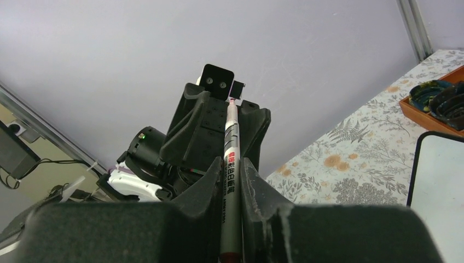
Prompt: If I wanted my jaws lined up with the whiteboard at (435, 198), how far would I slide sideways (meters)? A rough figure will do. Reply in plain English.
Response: Measured left/right from the fingertips, the whiteboard at (435, 198) sits 0.27 meters to the right.

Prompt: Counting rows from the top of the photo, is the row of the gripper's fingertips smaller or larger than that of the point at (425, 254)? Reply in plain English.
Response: The row number is smaller for the gripper's fingertips.

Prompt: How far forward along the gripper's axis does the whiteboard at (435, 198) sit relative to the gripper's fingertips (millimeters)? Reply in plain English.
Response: Depth-wise, along the approach, the whiteboard at (435, 198) lies in front of the fingers by 52 millimeters.

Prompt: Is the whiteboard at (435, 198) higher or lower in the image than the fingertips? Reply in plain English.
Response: In the image, the whiteboard at (435, 198) appears lower than the fingertips.

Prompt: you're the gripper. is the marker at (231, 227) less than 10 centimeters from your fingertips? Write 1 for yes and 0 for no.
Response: 1

